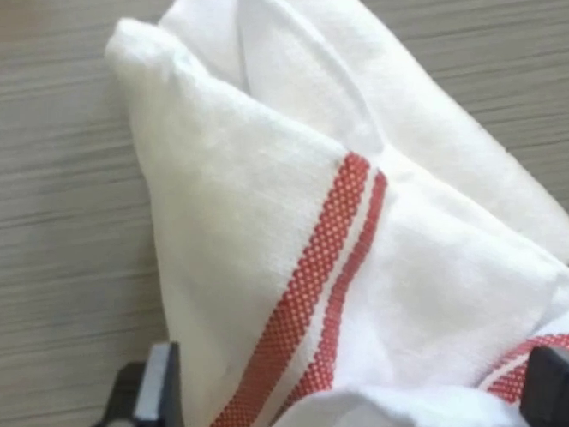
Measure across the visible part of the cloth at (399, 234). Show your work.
Real size ≈ 12.1 cm
Endpoints: (161, 285), (554, 201)
Size in pixels = √((554 - 161)² + (285 - 201)²) = 402 px
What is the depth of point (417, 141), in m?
0.185
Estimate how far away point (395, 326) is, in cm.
16.9
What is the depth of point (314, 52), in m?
0.169
